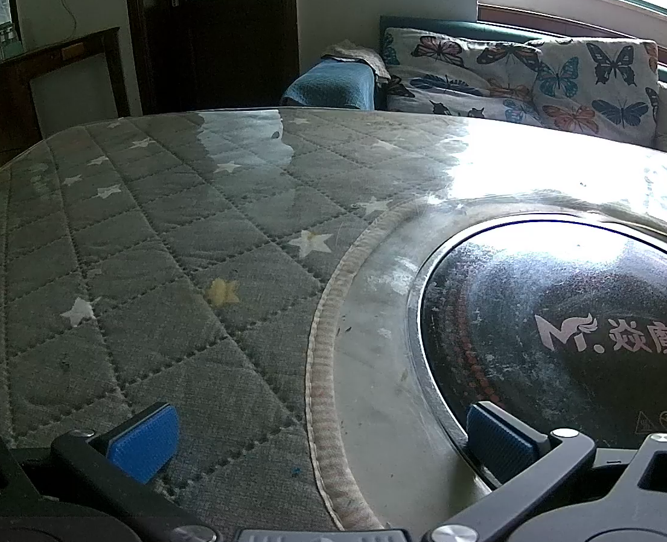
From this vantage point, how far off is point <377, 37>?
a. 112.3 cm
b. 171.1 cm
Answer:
b
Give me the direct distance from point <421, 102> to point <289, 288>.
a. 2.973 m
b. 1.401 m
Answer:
b
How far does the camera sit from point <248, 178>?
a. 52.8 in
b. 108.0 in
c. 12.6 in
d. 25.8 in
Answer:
c
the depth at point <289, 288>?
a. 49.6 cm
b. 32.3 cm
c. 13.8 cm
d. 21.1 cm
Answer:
d
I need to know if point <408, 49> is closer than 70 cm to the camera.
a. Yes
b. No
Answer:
b
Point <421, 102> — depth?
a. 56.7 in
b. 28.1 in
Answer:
a
